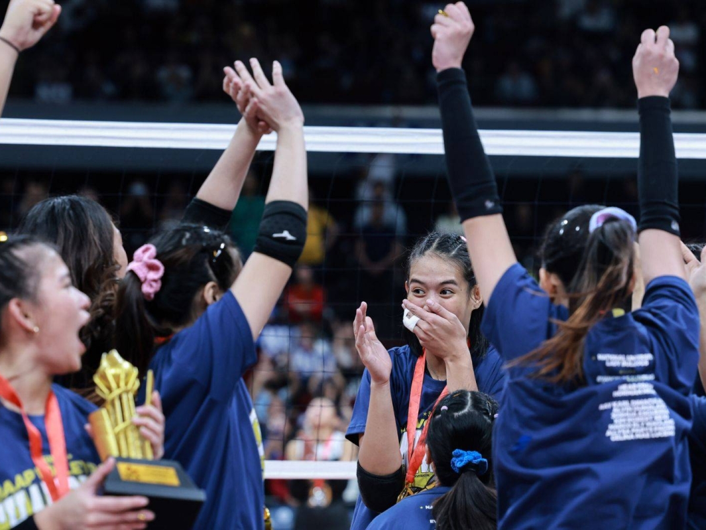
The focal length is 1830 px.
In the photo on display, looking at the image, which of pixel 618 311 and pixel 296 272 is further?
pixel 296 272

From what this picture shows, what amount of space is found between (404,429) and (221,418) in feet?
7.97

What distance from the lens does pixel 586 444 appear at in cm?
479

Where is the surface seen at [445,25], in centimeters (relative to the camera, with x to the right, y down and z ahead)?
(27, -70, 536)

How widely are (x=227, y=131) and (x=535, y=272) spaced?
7561 mm

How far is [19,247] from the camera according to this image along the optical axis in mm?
4884

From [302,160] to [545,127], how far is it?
17928mm

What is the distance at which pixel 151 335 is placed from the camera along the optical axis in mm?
5354

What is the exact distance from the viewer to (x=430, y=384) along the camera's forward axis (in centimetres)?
735

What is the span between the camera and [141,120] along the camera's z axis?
2310cm

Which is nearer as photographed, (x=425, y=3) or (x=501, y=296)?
(x=501, y=296)

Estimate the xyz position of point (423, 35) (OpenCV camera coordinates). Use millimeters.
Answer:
(1167, -3810, 30396)

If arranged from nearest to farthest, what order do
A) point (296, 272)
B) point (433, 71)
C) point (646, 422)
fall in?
point (646, 422), point (296, 272), point (433, 71)

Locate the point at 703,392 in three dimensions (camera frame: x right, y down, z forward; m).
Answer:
(1.29, 0.47, 6.71)

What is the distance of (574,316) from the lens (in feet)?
15.9

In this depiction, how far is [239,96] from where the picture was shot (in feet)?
18.7

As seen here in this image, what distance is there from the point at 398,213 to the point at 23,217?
15.5m

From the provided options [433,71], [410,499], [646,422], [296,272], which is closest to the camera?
[646,422]

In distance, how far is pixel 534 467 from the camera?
4867 mm

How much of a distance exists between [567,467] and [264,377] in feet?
45.7

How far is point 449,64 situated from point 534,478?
1.25m

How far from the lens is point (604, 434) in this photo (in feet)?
15.7

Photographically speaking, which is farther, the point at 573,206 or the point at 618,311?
the point at 573,206
